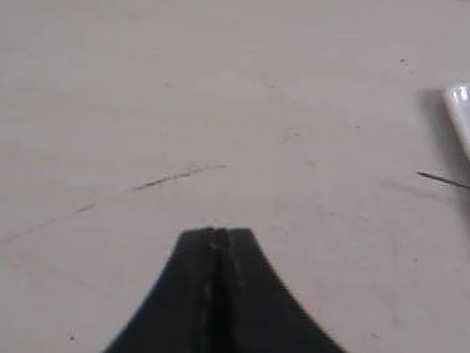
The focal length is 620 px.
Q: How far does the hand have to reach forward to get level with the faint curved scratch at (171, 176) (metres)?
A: 0.246
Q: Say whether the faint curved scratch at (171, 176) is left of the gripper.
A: Yep.
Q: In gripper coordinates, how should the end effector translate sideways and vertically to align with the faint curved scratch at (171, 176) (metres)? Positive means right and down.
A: -0.024, 0.103
